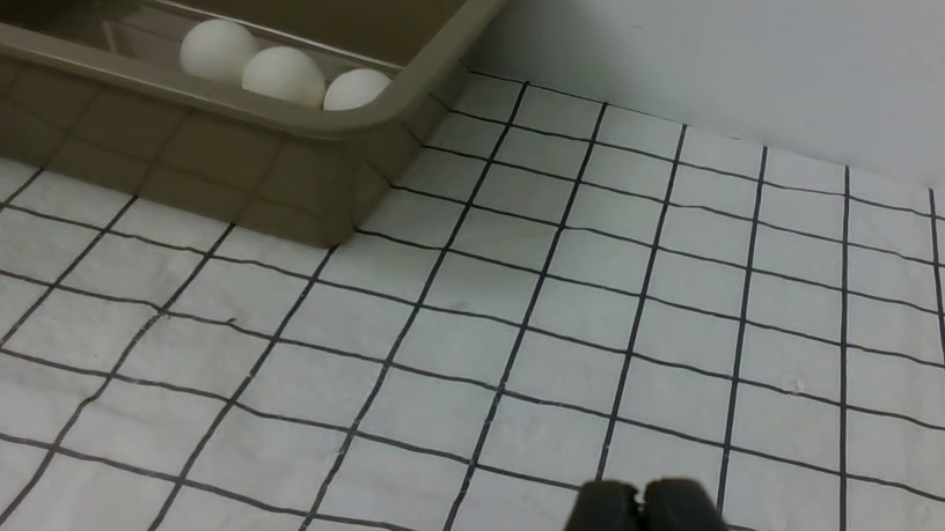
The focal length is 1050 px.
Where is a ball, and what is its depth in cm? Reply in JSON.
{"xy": [220, 46], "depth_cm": 52.4}
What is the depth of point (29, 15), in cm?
58.0
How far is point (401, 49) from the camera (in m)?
0.599
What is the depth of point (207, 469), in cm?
38.1
